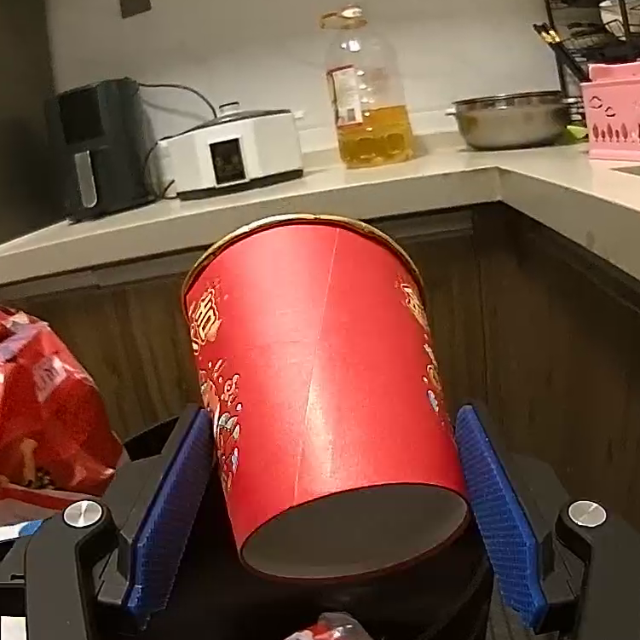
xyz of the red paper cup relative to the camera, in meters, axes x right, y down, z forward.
[-0.002, 0.019, 0.110]
